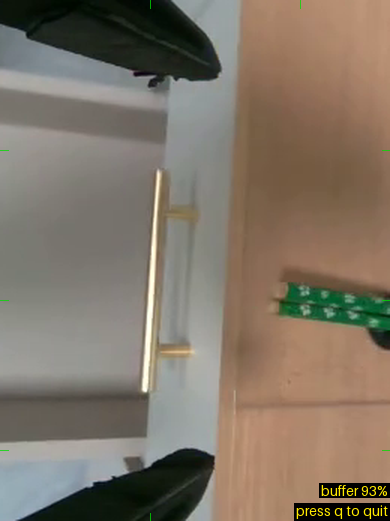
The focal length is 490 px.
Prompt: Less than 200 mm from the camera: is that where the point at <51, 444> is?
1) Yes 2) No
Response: 2

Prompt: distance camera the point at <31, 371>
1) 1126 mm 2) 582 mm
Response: 2

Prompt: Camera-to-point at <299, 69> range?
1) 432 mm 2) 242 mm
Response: 2

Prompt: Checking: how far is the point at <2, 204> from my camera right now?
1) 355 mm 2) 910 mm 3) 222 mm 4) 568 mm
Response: 4

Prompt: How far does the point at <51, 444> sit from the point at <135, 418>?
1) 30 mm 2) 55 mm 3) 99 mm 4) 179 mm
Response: 3

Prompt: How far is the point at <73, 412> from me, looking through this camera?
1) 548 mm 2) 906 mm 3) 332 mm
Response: 1

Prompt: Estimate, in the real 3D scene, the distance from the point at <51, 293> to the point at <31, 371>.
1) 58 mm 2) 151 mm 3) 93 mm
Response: 3

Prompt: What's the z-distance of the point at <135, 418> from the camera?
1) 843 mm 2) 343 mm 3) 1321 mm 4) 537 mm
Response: 4

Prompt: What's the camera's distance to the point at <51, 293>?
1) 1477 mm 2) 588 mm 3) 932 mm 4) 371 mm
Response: 2

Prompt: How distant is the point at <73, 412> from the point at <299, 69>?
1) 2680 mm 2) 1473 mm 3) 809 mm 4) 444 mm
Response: 4

